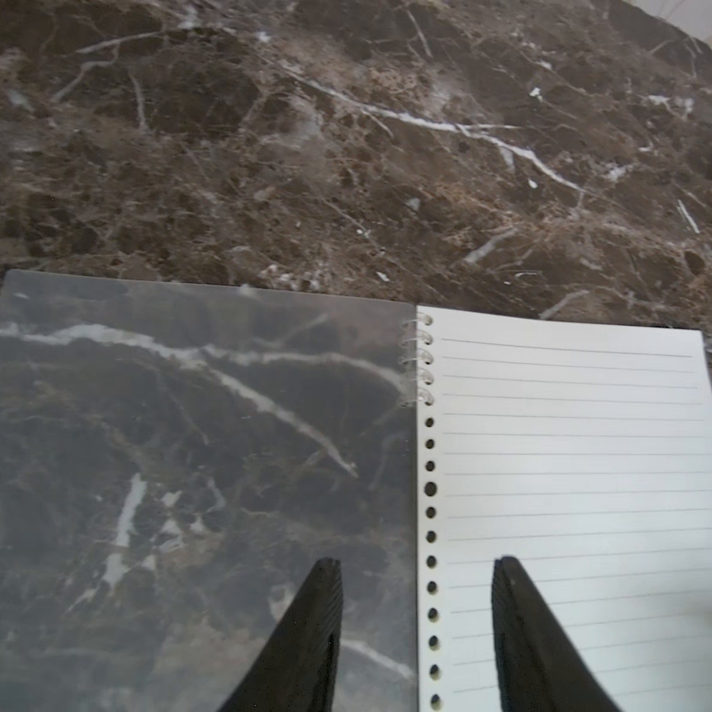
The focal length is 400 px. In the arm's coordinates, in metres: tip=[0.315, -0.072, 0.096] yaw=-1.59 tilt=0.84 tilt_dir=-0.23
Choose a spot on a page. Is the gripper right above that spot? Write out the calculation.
Page: pixel (575, 466)
Where the gripper would land: (369, 549)
Offset right in the image ≈ 0.105 m
Offset up in the image ≈ 0.034 m
Image right, in the arm's axes = (cos(yaw), sin(yaw)) = (cos(-1.59), sin(-1.59)) = (-0.019, -1.000)
Image up, in the arm's axes = (-sin(yaw), cos(yaw)) = (1.000, -0.019)
Move = offset right × image right + offset up × image up = 0.105 × (-0.019, -1.000) + 0.034 × (1.000, -0.019) = (0.032, -0.106) m
Goal = tip + move = (0.315, -0.072) + (0.032, -0.106) = (0.347, -0.178) m
Length of the move = √(0.032² + (-0.106)²) = 0.111 m
Lined up (within 0.02 m)? 0.111 ≥ 0.02, so no
